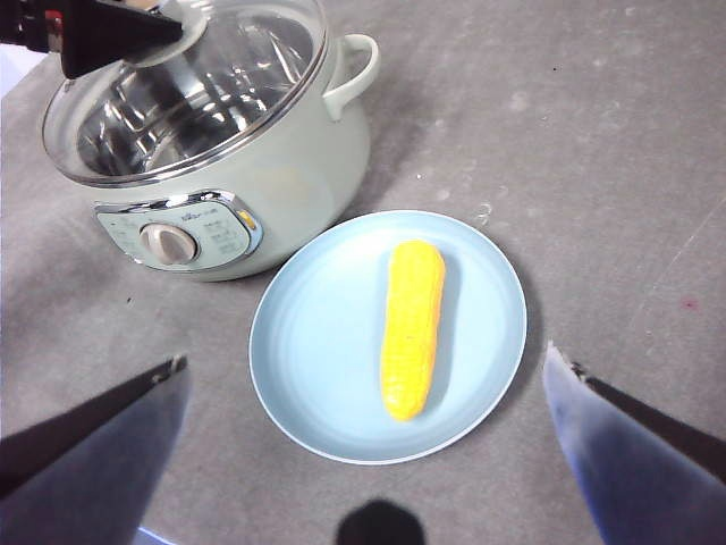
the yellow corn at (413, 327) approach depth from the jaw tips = 18.6 cm
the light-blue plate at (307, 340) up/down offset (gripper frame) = down: 11.9 cm
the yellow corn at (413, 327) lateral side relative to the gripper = right
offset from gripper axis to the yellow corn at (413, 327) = right: 2.8 cm and down: 8.5 cm
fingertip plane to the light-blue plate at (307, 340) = 23.1 cm
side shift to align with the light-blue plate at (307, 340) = left: 4.9 cm
